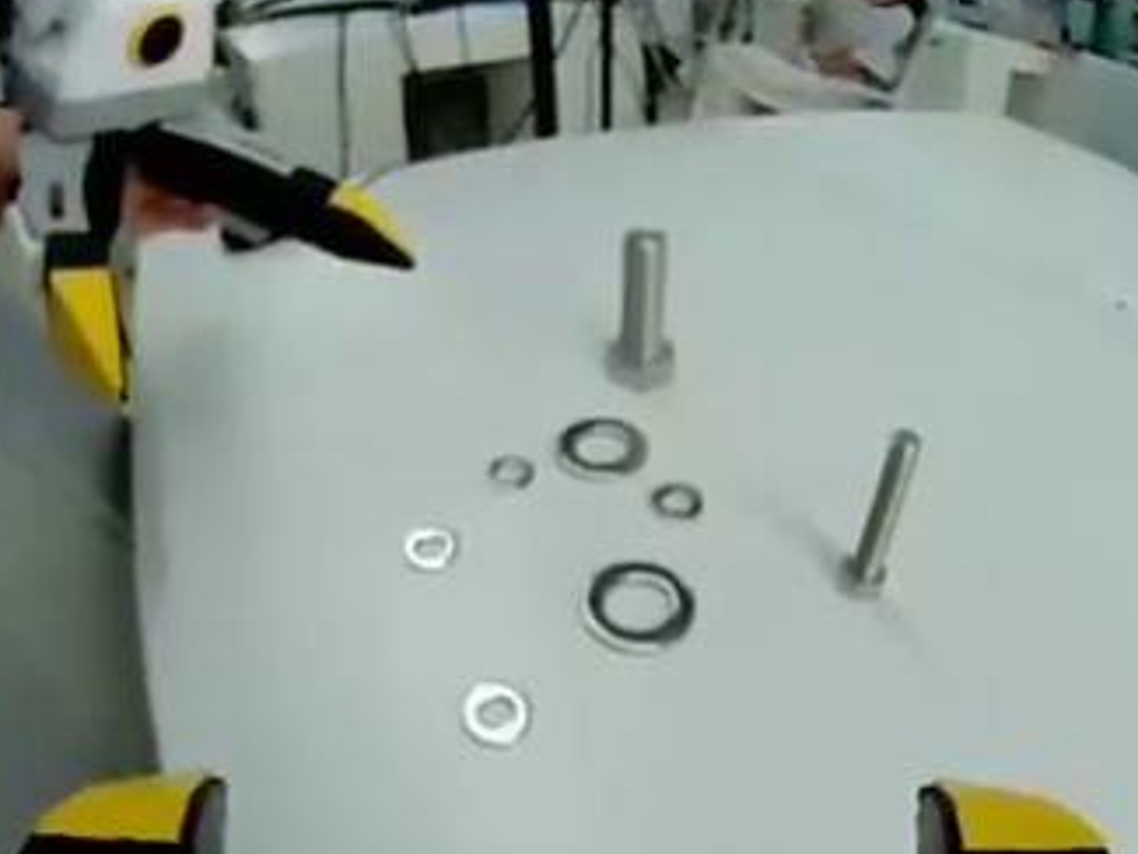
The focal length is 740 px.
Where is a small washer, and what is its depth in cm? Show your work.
Location: (600, 449)
Opposite edges: (558, 448), (646, 448)
Size in pixels = 646 - 558 = 88 px
Physical size ~ 3.5 cm
Depth = focal length * physical size / size in pixels = 740 * 3.5 / 88 = 29.4 cm
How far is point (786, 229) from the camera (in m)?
0.476
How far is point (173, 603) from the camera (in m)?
0.236
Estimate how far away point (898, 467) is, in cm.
19.6
